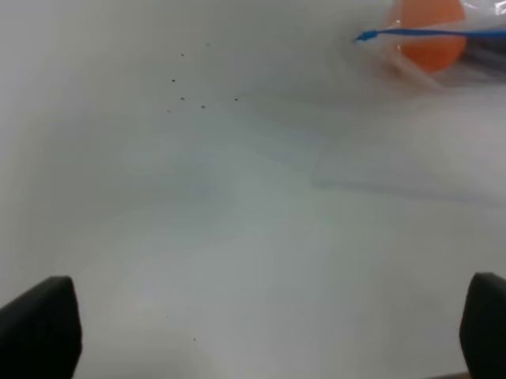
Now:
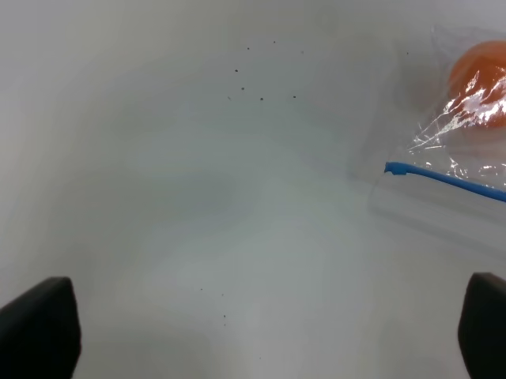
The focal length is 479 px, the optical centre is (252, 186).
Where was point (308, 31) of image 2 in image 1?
[242, 29]
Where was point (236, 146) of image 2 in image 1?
[185, 160]
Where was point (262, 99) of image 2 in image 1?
[204, 106]
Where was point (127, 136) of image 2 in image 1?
[70, 167]
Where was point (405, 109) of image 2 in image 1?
[350, 95]
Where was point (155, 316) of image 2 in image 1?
[126, 349]
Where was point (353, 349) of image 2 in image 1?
[328, 348]
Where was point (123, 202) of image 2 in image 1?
[76, 237]
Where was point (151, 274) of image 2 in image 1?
[115, 307]
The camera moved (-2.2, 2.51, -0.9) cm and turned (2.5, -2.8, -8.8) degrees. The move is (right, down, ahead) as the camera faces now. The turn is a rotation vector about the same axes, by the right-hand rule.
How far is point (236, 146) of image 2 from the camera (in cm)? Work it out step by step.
Same point in image 1: (185, 160)
Lens distortion: small
Corrected for the turn = (185, 160) rotated by (-2.5, 2.8, 8.8) degrees = (212, 173)
Disparity in y = 173 - 146 = 27 px
Pixels from centre = 173 - 186 = -13 px
Depth = (focal length × move down - pixels from centre × move ahead) / disparity = (479 × 2.51 - (-13) × (-0.9)) / 27 = (1202.29 - 11.7) / 27 = 1190.59 / 27 = 44.1 cm
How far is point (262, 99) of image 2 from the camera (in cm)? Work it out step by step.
Same point in image 1: (204, 106)
Lens distortion: small
Corrected for the turn = (204, 106) rotated by (-2.5, 2.8, 8.8) degrees = (239, 123)
Disparity in y = 123 - 99 = 24 px
Pixels from centre = 123 - 186 = -63 px
Depth = (focal length × move down - pixels from centre × move ahead) / disparity = (479 × 2.51 - (-63) × (-0.9)) / 24 = (1202.29 - 56.7) / 24 = 1145.59 / 24 = 47.7 cm
